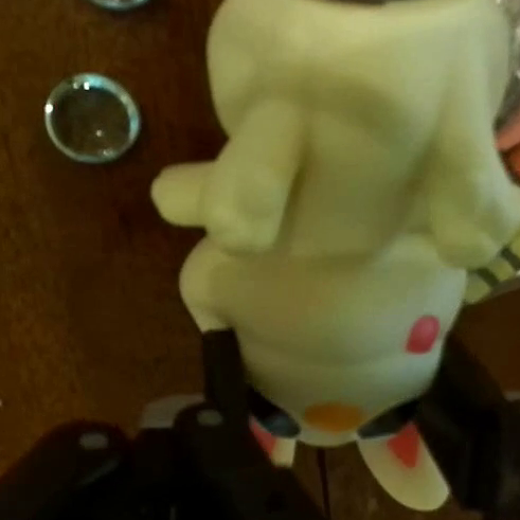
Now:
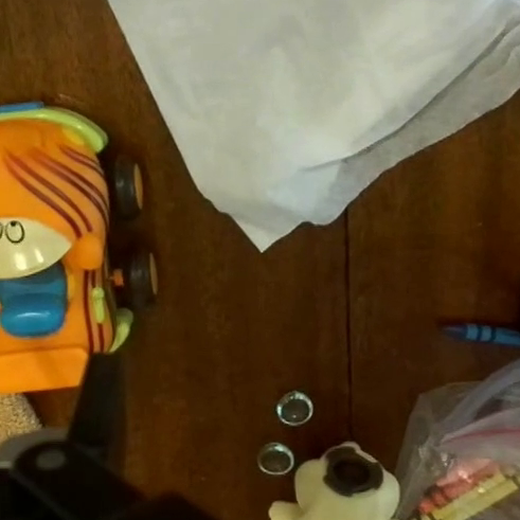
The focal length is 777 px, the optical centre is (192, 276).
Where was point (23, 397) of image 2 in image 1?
out of view
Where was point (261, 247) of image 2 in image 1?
out of view
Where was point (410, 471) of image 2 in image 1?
hidden
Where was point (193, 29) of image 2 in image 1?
out of view
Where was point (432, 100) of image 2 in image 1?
out of view
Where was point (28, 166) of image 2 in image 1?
out of view
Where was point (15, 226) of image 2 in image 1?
out of view
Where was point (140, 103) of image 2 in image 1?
out of view
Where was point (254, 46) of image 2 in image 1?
out of view
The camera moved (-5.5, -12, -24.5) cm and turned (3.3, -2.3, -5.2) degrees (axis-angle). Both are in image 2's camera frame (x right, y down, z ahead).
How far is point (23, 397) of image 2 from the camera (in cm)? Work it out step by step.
Same point in image 1: out of view, so can't triangulate
Depth by eye ~ 39.5 cm
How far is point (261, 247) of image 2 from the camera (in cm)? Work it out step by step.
Same point in image 1: out of view, so can't triangulate
Depth by eye ~ 37.1 cm
